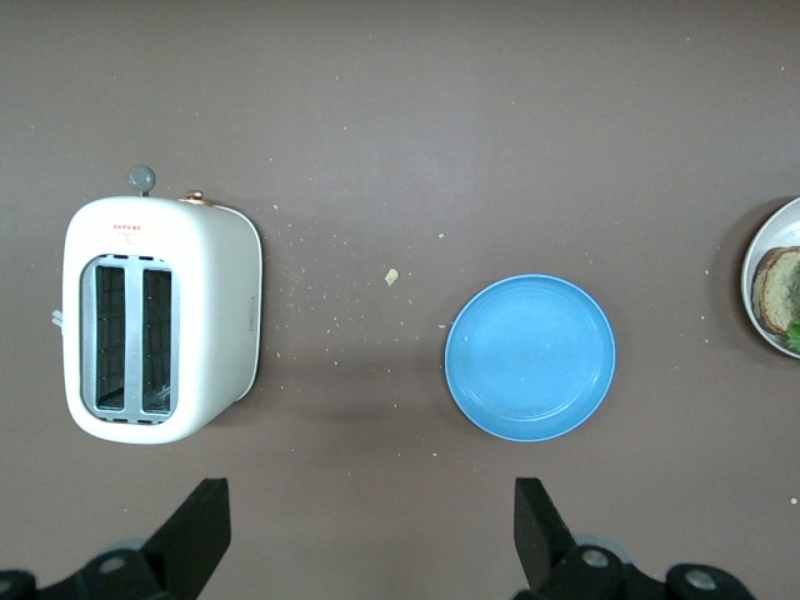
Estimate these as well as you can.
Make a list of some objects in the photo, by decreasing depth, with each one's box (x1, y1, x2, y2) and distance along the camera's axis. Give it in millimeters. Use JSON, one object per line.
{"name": "blue plate", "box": [445, 274, 615, 441], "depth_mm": 578}
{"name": "bread slice", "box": [752, 246, 800, 336], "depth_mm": 549}
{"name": "white toaster", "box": [62, 194, 262, 444], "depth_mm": 441}

